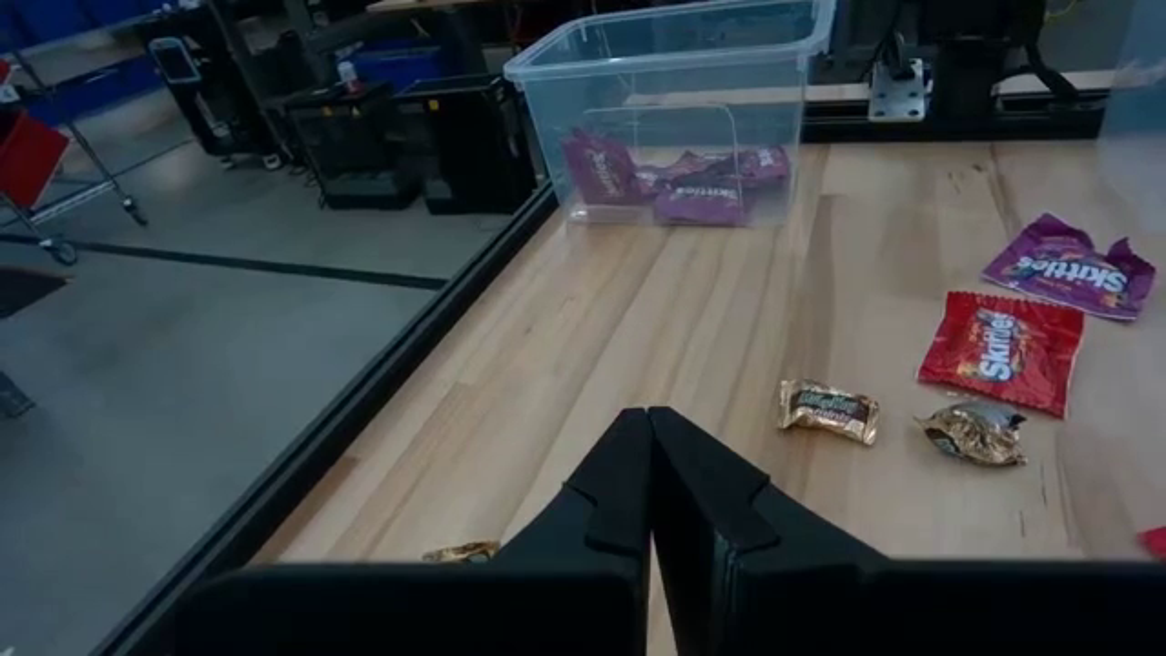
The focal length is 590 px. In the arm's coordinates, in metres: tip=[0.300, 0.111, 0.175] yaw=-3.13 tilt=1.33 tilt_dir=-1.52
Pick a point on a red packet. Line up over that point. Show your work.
Red packet: at (1002, 354)
Going straight down, the gripper lands: below the image
Error right in the image ≈ 0.202 m
Error up in the image ≈ 0.188 m
Image right, in the arm's axes = (cos(yaw), sin(yaw)) = (cos(-3.13), sin(-3.13)) = (-1.000, -0.012)
Image up, in the arm's axes = (-sin(yaw), cos(yaw)) = (0.012, -1.000)
Move = error right × image right + error up × image up = 0.202 × (-1.000, -0.012) + 0.188 × (0.012, -1.000) = (-0.200, -0.190) m
Goal = tip + move = (0.300, 0.111) + (-0.200, -0.190) = (0.100, -0.079) m
Length of the move = √((-0.200)² + (-0.190)²) = 0.276 m
Lined up already (within 0.02 m)? 0.276 ≥ 0.02, so no
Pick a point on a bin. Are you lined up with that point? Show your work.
Bin: at (665, 84)
Going straight down, the gripper lands: below the image
Error right in the image ≈ 0.046 m
Error up in the image ≈ 0.399 m
Image right, in the arm's axes = (cos(yaw), sin(yaw)) = (cos(-3.13), sin(-3.13)) = (-1.000, -0.012)
Image up, in the arm's axes = (-sin(yaw), cos(yaw)) = (0.012, -1.000)
Move = error right × image right + error up × image up = 0.046 × (-1.000, -0.012) + 0.399 × (0.012, -1.000) = (-0.041, -0.400) m
Goal = tip + move = (0.300, 0.111) + (-0.041, -0.400) = (0.259, -0.289) m
Length of the move = √((-0.041)² + (-0.400)²) = 0.402 m
Lined up (within 0.02 m)? 0.402 ≥ 0.02, so no
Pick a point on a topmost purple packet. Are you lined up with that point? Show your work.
Topmost purple packet: at (1050, 265)
Going straight down, the gripper lands: below the image
Error right in the image ≈ 0.278 m
Error up in the image ≈ 0.270 m
Image right, in the arm's axes = (cos(yaw), sin(yaw)) = (cos(-3.13), sin(-3.13)) = (-1.000, -0.012)
Image up, in the arm's axes = (-sin(yaw), cos(yaw)) = (0.012, -1.000)
Move = error right × image right + error up × image up = 0.278 × (-1.000, -0.012) + 0.270 × (0.012, -1.000) = (-0.275, -0.273) m
Goal = tip + move = (0.300, 0.111) + (-0.275, -0.273) = (0.025, -0.162) m
Length of the move = √((-0.275)² + (-0.273)²) = 0.387 m
Lined up (within 0.02 m)? 0.387 ≥ 0.02, so no
